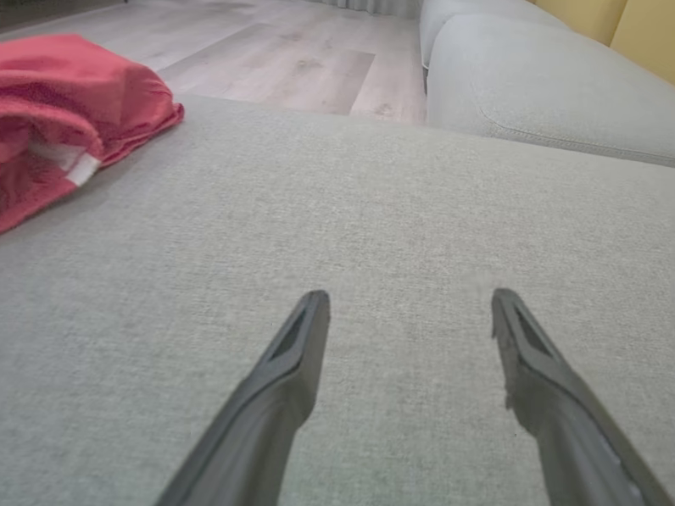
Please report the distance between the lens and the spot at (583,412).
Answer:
around 6.2 cm
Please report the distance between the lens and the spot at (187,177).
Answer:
around 29.7 cm
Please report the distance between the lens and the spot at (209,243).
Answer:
around 24.0 cm
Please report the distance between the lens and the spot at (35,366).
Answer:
around 18.2 cm
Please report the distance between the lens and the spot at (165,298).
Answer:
around 20.9 cm
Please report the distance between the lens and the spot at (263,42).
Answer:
around 216.5 cm
